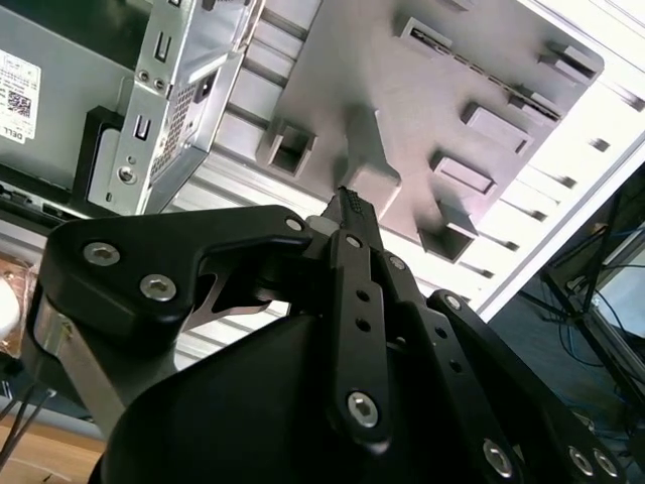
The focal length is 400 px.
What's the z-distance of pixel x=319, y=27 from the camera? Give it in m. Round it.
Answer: 0.30 m.
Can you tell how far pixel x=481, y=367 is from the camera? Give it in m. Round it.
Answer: 0.10 m.
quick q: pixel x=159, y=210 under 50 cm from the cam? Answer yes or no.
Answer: Yes.
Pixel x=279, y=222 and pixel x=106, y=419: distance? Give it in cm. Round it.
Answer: 6 cm.
